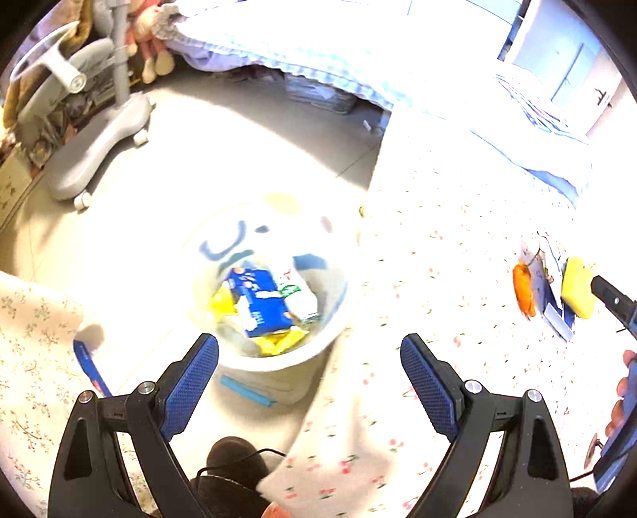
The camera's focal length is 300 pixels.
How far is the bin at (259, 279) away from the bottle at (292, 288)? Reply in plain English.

The estimated distance from the bottle at (292, 288) to the bin at (259, 279) is 4.6 centimetres.

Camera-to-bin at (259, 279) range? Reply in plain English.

Measured from the camera, the bin at (259, 279) is 31.5 centimetres away.

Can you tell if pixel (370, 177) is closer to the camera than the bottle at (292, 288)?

no

